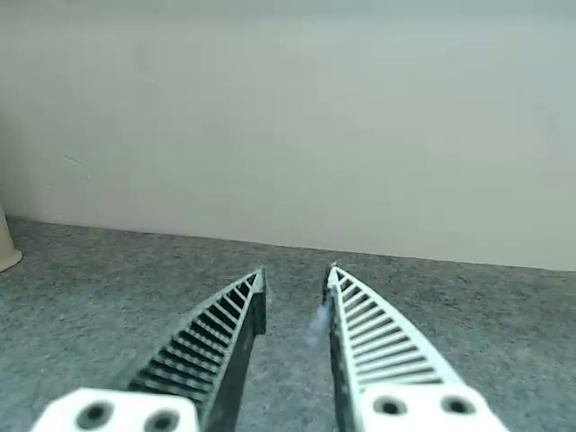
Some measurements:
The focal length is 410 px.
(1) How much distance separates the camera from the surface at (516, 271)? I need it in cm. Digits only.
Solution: 35.3
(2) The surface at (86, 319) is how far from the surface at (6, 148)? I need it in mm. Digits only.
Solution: 238
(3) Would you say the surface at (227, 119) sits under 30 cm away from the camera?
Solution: No.
